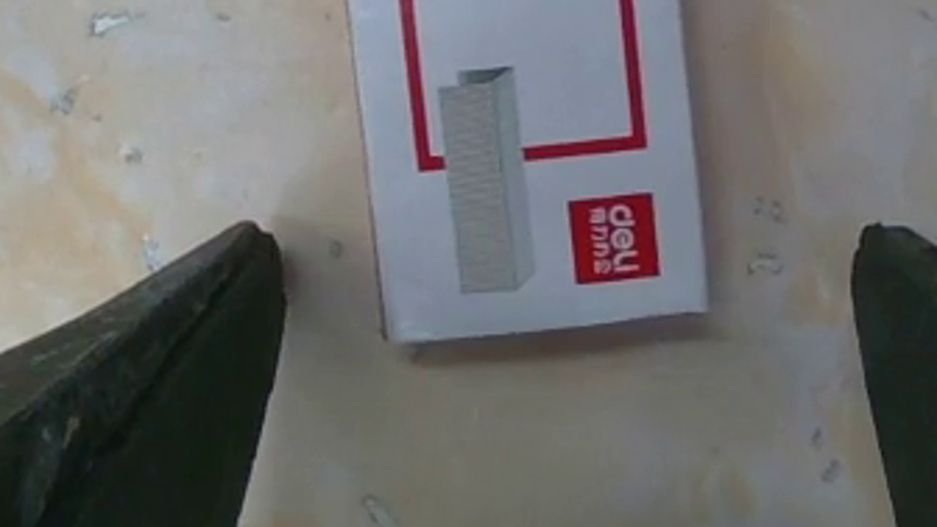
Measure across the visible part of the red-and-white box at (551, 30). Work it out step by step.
Real size ~ 3.8 cm
Edges: (356, 51), (677, 17)
Size in pixels = sqrt((677 - 356)**2 + (51 - 17)**2) = 323 px
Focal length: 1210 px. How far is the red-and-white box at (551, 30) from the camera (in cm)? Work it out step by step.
Depth = focal length * real size / size in pixels = 1210 * 3.8 / 323 = 14.2 cm
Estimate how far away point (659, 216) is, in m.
0.145
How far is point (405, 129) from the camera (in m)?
0.143
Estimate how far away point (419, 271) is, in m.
0.145
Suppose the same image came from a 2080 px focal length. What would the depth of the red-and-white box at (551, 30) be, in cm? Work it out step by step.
Depth = focal length * real size / size in pixels = 2080 * 3.8 / 323 = 24.5 cm
